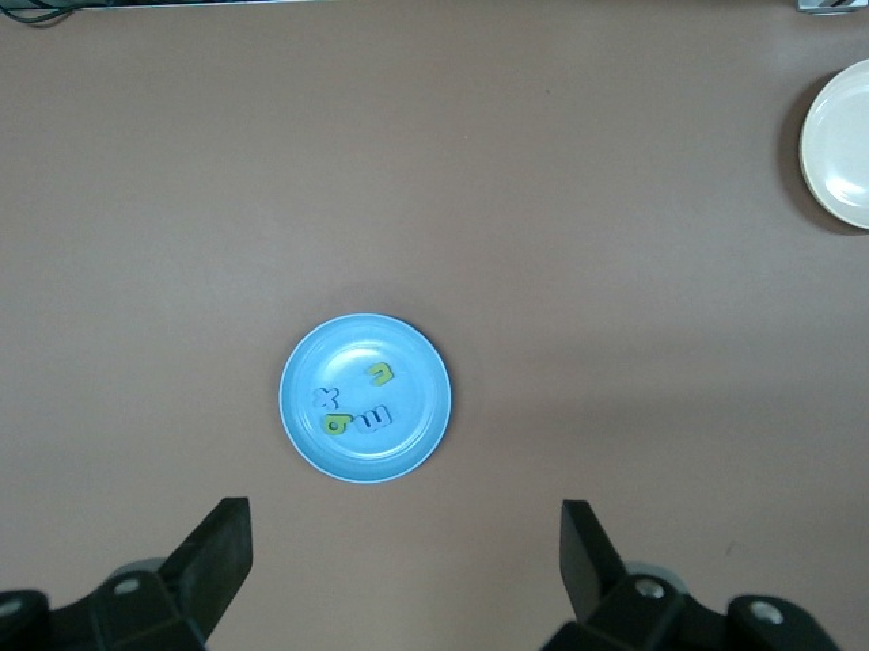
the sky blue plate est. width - 0.20 metres
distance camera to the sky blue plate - 0.63 metres
